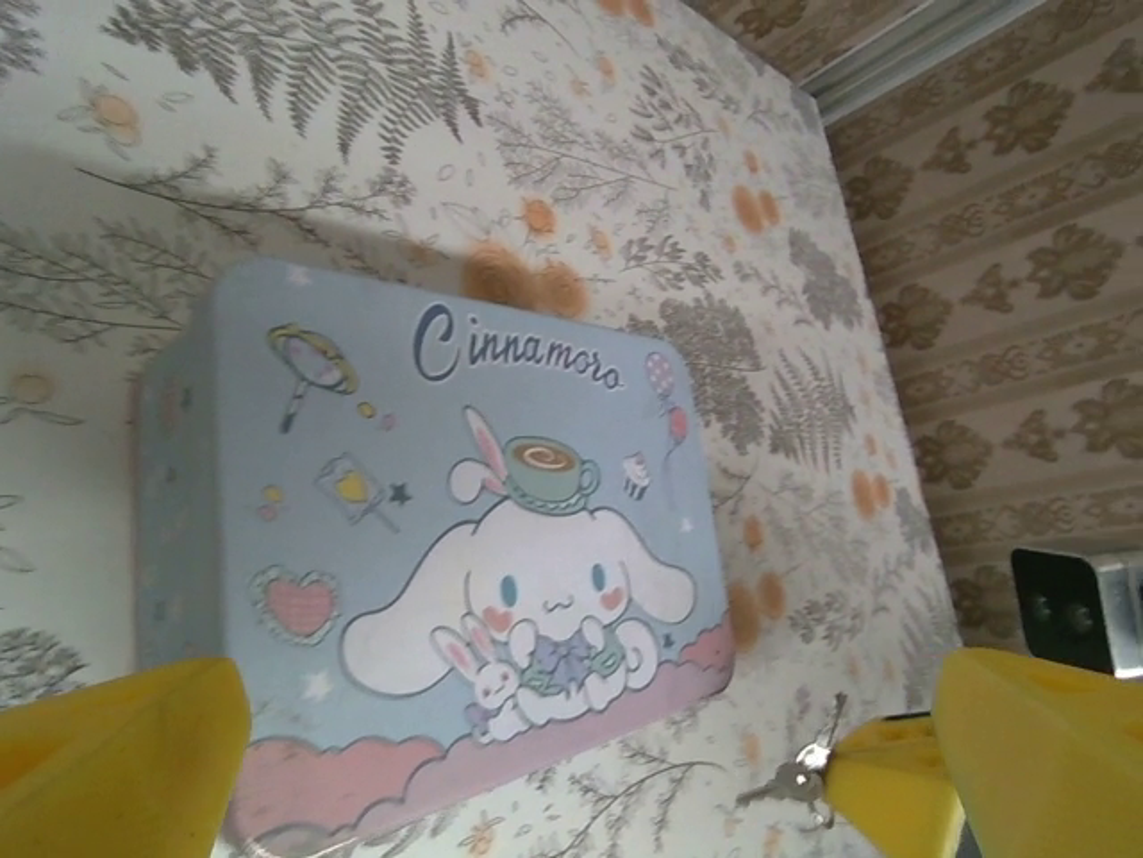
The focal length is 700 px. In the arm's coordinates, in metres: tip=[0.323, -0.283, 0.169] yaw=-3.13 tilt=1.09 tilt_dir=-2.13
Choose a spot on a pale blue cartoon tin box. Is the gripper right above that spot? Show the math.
Pale blue cartoon tin box: at (422, 504)
Going straight down, the gripper lands at: (322, 698)
Offset right in the image ≈ 0.019 m
Offset up in the image ≈ 0.045 m
Image right, in the arm's axes = (cos(yaw), sin(yaw)) = (cos(-3.13), sin(-3.13)) = (-1.000, -0.012)
Image up, in the arm's axes = (-sin(yaw), cos(yaw)) = (0.012, -1.000)
Move = offset right × image right + offset up × image up = 0.019 × (-1.000, -0.012) + 0.045 × (0.012, -1.000) = (-0.018, -0.045) m
Target = tip + move = (0.323, -0.283) + (-0.018, -0.045) = (0.305, -0.328) m
Distance to move = √((-0.018)² + (-0.045)²) = 0.048 m
Lined up (within 0.02 m)? 0.048 ≥ 0.02, so no
